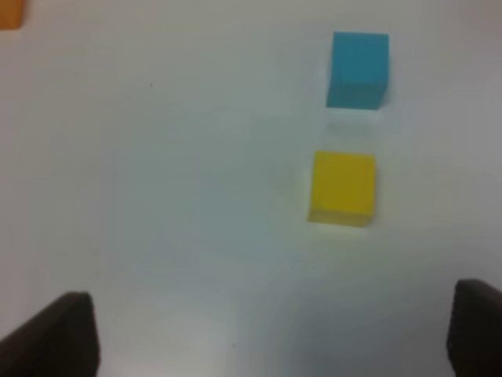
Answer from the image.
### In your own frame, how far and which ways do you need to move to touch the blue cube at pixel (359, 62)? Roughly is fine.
8 cm to the right, 3 cm up and 24 cm forward, gripper frame.

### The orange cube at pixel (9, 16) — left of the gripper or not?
Yes.

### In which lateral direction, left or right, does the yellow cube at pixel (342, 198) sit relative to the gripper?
Right, that's it.

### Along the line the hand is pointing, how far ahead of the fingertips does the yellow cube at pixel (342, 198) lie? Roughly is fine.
17 cm forward.

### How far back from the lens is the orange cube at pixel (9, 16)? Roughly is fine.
Around 39 cm.

